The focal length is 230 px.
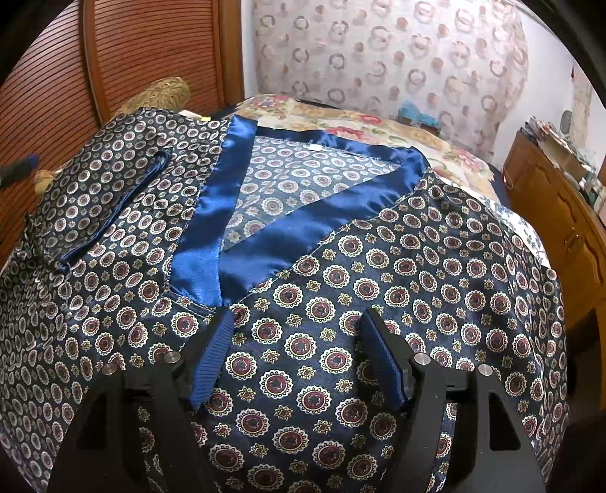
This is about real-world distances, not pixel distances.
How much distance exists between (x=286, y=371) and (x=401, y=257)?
103 millimetres

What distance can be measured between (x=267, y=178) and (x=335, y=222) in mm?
80

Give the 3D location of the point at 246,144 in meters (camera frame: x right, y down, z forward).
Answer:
(-0.059, -0.124, 0.246)

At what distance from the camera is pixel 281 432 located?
0.084 metres

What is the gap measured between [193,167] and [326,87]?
1.937 m

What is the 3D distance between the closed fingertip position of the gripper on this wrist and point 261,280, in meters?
0.030

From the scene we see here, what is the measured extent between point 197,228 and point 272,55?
7.241 feet

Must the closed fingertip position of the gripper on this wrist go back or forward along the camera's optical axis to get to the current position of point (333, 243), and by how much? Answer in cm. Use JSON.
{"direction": "forward", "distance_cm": 2.5}

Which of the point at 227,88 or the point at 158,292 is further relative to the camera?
the point at 227,88

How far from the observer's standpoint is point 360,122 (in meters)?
1.049

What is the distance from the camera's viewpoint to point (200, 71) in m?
0.844

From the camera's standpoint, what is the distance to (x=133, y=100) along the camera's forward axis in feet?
0.874

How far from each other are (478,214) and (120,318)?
28.7cm

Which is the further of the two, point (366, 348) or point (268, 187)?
point (268, 187)

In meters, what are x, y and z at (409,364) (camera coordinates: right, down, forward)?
(0.041, 0.041, 0.070)

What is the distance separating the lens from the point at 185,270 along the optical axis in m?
0.138

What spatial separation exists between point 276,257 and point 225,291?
3.9 centimetres

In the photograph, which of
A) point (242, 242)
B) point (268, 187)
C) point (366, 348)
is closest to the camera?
point (366, 348)

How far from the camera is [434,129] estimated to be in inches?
52.30

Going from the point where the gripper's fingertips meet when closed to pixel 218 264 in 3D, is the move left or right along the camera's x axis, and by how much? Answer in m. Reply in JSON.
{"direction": "left", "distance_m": 0.051}

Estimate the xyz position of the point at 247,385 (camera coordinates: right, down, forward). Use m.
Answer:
(-0.024, 0.065, 0.099)

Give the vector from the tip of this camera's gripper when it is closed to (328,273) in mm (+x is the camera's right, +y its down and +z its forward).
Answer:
(18, -23, 11)

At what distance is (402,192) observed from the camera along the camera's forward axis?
0.190 m

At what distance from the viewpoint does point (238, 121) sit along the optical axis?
10.25 inches

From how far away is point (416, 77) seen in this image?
1.243m

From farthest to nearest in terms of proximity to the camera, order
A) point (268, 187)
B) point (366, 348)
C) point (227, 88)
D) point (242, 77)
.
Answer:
point (242, 77), point (227, 88), point (268, 187), point (366, 348)

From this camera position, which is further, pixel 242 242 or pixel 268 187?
pixel 268 187
